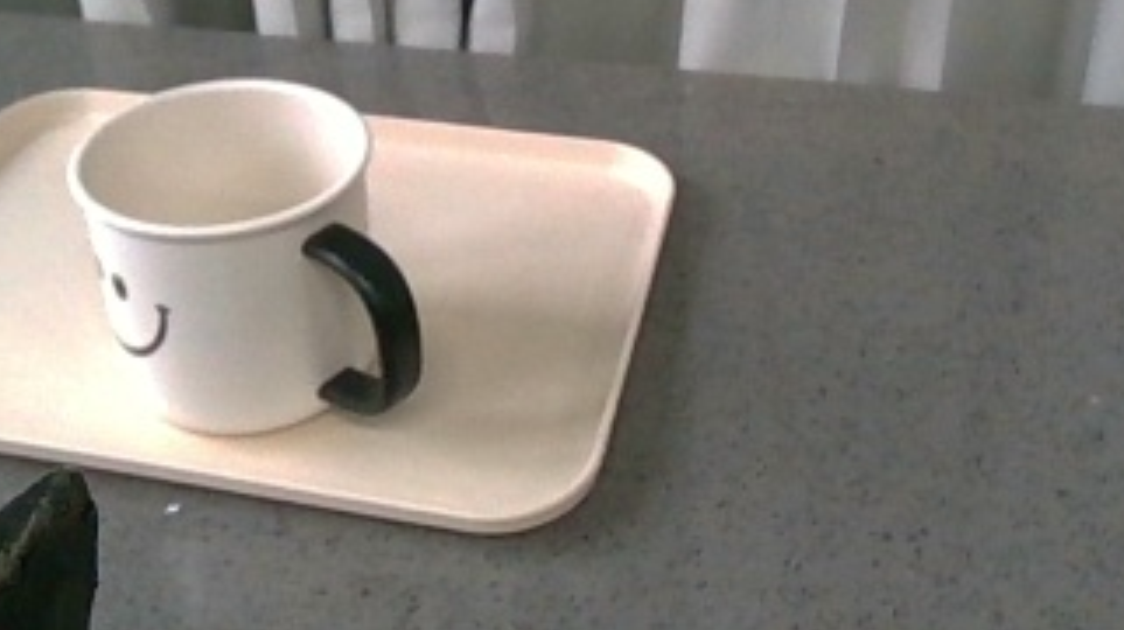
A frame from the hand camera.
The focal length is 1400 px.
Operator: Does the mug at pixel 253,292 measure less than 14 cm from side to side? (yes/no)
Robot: Yes
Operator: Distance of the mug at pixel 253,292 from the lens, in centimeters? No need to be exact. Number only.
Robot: 42
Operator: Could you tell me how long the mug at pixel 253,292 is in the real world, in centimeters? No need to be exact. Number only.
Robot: 12
